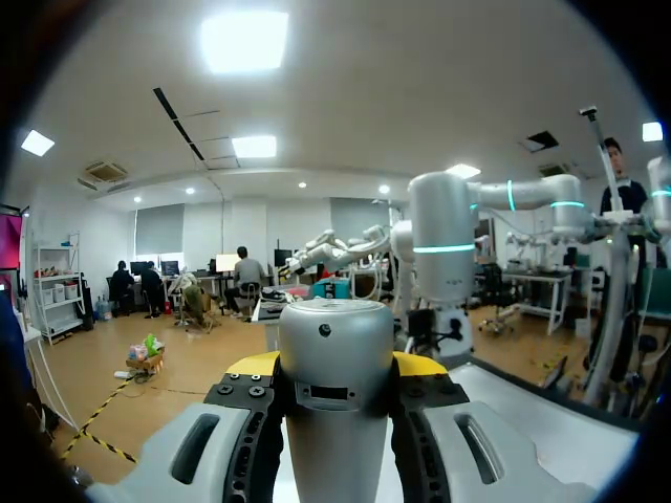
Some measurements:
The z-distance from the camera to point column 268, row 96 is 164.8 centimeters.
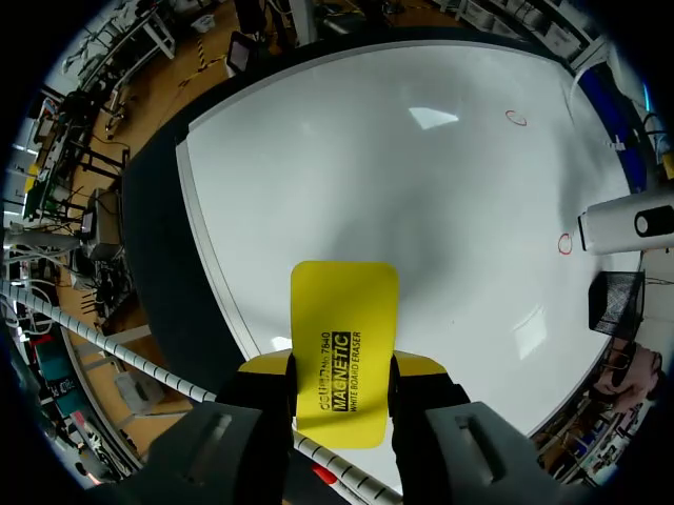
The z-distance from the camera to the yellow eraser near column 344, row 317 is 9.1 centimeters.
